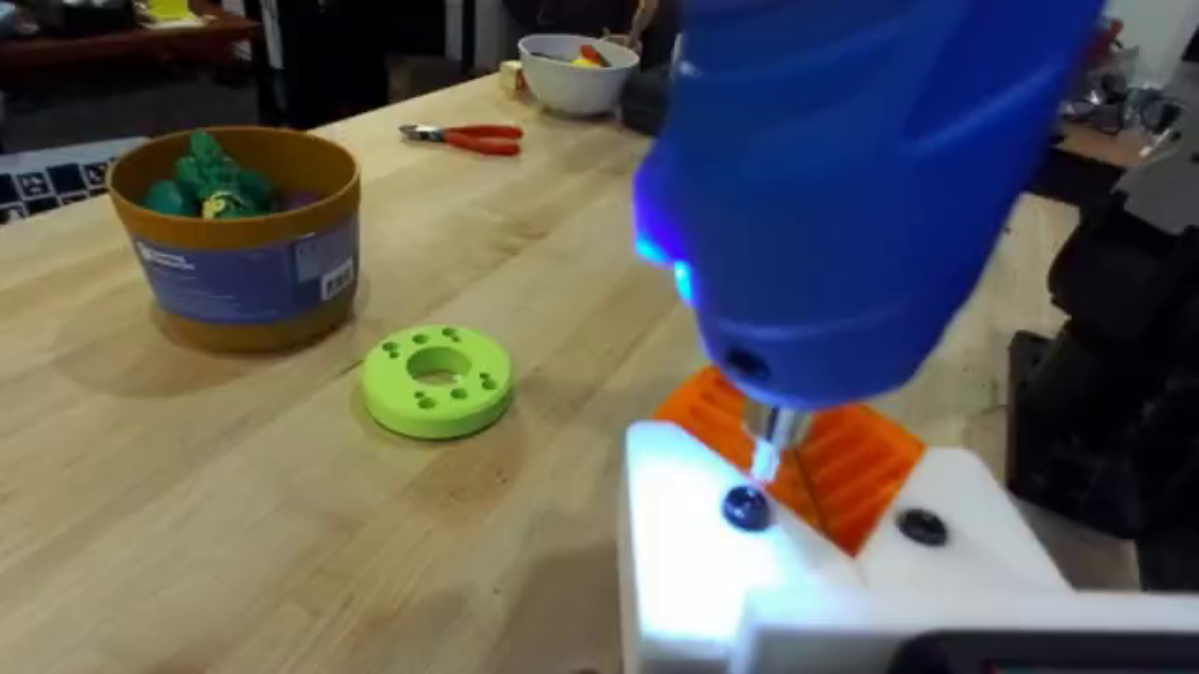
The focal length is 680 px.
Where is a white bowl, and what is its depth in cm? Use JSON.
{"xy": [570, 70], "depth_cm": 80.0}
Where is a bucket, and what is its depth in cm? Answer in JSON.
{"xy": [236, 236], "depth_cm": 36.5}
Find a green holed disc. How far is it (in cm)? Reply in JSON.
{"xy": [435, 380], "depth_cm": 42.0}
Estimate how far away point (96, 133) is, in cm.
134.0
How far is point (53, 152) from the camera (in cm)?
126.6
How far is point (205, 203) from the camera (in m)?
0.405
